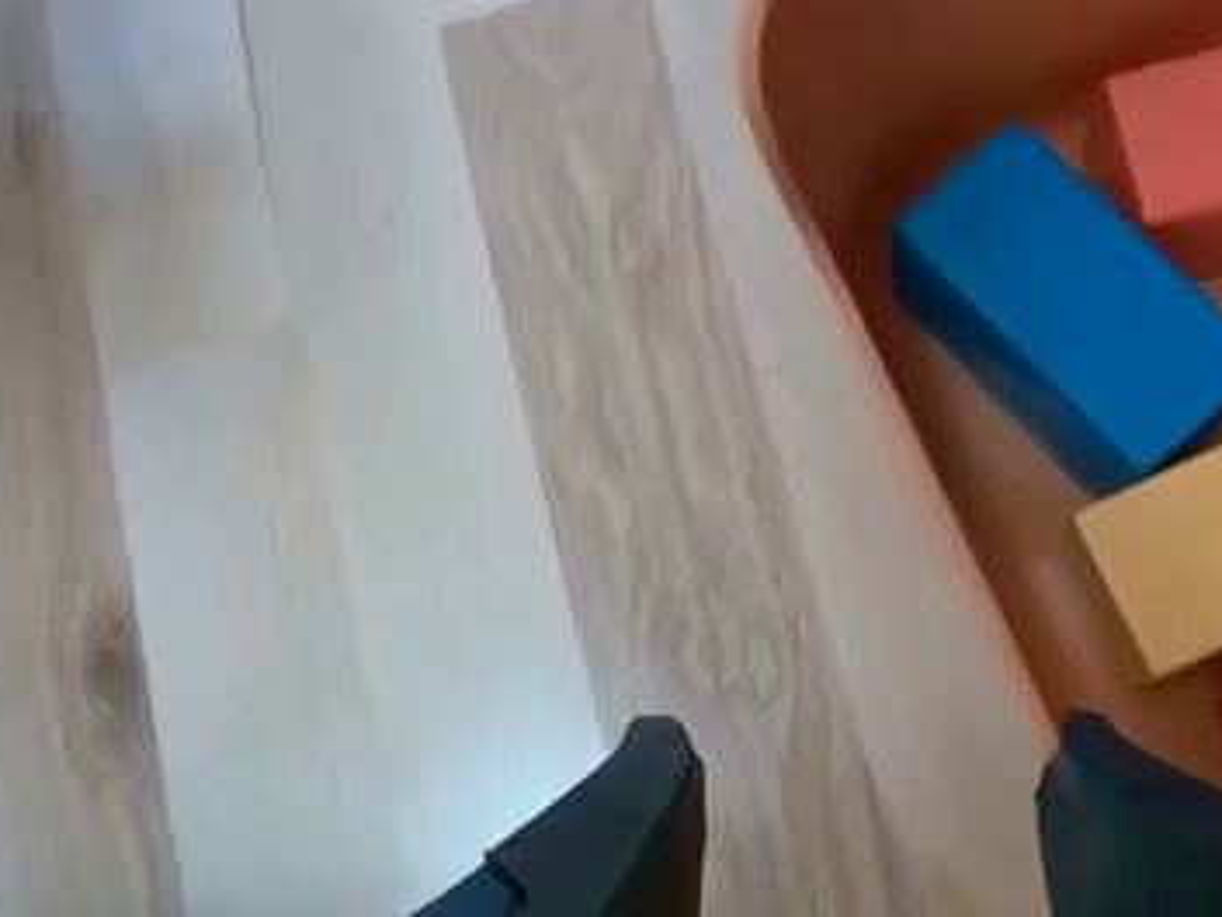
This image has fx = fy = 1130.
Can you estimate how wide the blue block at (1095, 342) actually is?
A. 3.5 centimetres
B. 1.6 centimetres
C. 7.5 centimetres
A. 3.5 centimetres
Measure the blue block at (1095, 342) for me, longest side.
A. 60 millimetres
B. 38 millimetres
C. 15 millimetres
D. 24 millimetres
A. 60 millimetres
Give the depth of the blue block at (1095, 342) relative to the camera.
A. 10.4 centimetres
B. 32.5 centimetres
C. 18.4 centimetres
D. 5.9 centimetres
C. 18.4 centimetres
